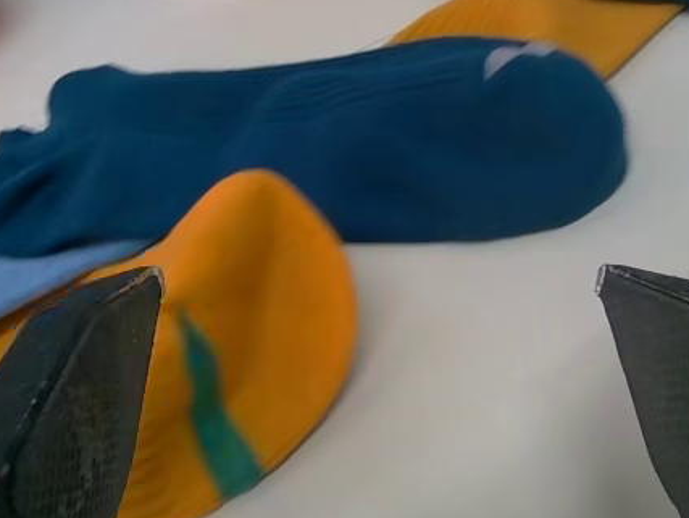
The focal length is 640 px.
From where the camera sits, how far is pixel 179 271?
0.129 meters

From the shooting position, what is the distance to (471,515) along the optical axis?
0.374 feet

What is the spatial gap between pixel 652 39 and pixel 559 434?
0.489 feet

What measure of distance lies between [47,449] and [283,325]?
7.8 cm

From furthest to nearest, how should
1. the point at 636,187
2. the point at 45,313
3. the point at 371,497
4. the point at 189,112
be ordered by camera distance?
the point at 189,112 > the point at 636,187 > the point at 371,497 > the point at 45,313

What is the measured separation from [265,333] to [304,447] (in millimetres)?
25

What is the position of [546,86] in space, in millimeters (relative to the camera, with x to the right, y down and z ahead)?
(53, -46, 168)

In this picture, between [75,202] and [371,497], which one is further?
[75,202]

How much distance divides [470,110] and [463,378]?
74mm

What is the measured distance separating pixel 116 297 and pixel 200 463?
55 mm

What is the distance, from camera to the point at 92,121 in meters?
0.217

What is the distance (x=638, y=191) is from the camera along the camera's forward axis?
6.31 inches

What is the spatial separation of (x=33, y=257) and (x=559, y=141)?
152 mm

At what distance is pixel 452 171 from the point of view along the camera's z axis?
168 mm

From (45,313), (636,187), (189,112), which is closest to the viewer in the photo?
(45,313)

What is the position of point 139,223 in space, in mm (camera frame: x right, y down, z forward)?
(-60, -10, 184)

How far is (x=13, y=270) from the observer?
183 mm

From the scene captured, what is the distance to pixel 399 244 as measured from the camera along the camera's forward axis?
0.548 feet

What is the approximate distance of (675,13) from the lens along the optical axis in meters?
0.212

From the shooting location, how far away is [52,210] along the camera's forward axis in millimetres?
192

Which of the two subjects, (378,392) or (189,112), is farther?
(189,112)

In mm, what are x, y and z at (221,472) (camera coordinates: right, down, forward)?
(-24, 41, 126)
